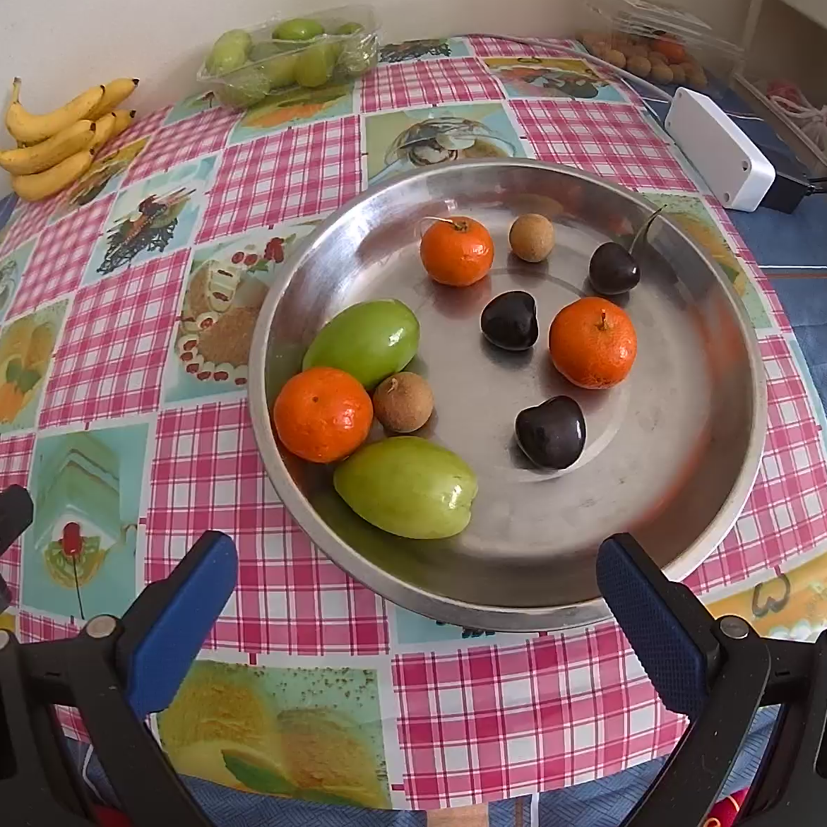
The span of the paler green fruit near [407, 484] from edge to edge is 0.050 metres.
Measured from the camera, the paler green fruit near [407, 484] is 0.152 metres away.
